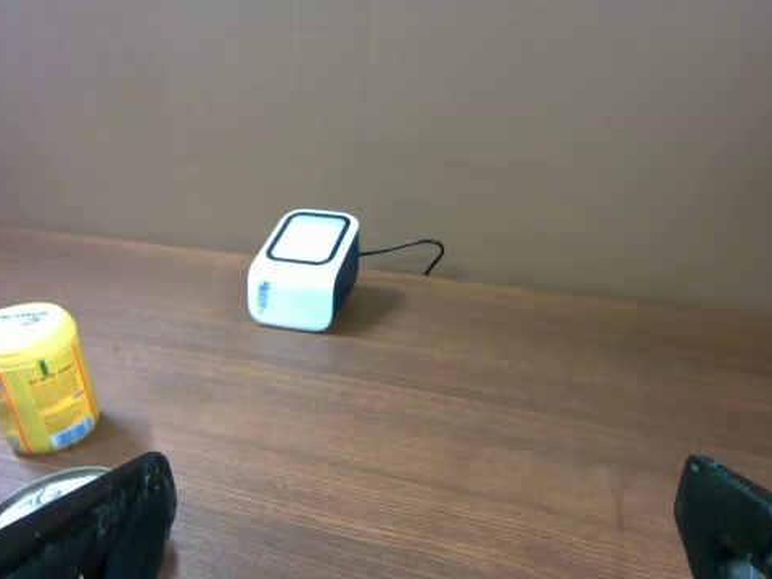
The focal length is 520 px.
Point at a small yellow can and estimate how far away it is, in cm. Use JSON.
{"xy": [21, 340], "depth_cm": 32.6}
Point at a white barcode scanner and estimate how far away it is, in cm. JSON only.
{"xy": [304, 271], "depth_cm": 50.6}
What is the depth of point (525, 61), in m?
0.548
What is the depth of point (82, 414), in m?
0.364
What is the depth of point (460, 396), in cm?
43.3
